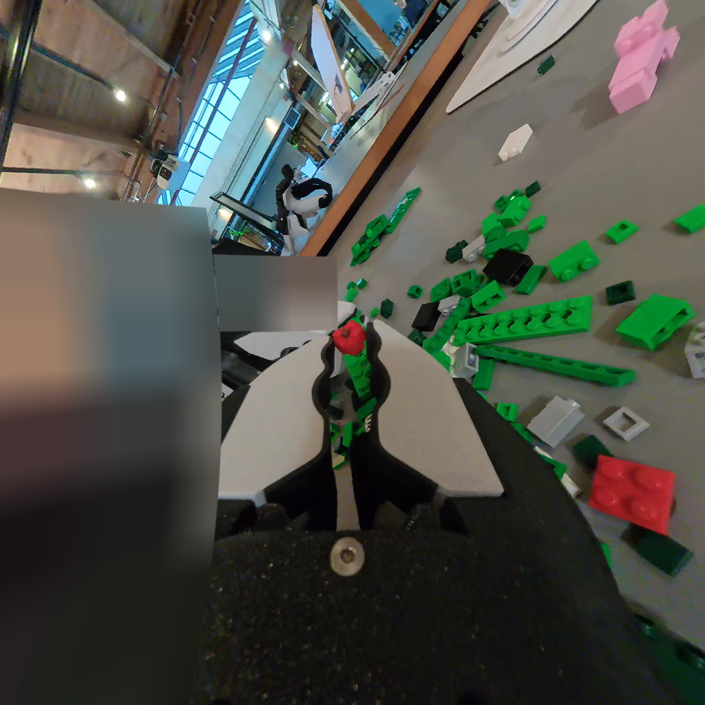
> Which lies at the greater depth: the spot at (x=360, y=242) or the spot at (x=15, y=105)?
The spot at (x=15, y=105) is more distant.
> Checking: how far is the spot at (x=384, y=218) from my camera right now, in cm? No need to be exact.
Maybe 40 cm.
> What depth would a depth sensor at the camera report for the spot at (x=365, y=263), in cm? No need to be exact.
The depth is 41 cm.
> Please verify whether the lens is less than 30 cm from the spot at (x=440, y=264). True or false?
true
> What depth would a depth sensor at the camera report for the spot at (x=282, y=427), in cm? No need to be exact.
The depth is 8 cm.
